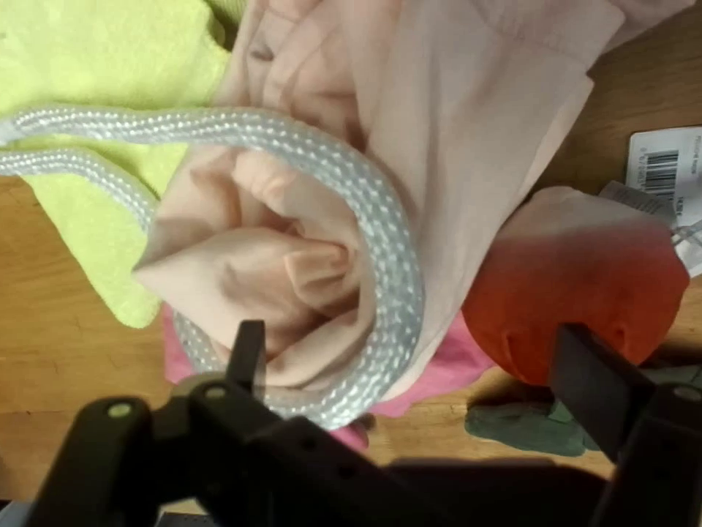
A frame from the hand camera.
What's the additional depth of the white paper tag seen at (679, 165) compared with point (418, 246)? Use cm.
~6.0 cm
Say the depth of the crumpled peach cloth seen at (460, 110). Use cm.
~17.1 cm
What's the camera's distance to the plush toy seen at (578, 286)? Use cm.
~19.5 cm
Report the depth value at point (48, 400). Use cm.
~45.7 cm
How far away does point (58, 301) sit from the point where this was shot? Use cm.
~37.2 cm
Using depth, how far is the plush toy seen at (578, 286) from the crumpled peach cloth seen at (460, 110)? Use cm.
~7.6 cm
Estimate how far from the lens point (433, 377) is. Use cm.
~28.2 cm
Need the farther of point (140, 352) and point (29, 488) from the camera.
Point (29, 488)
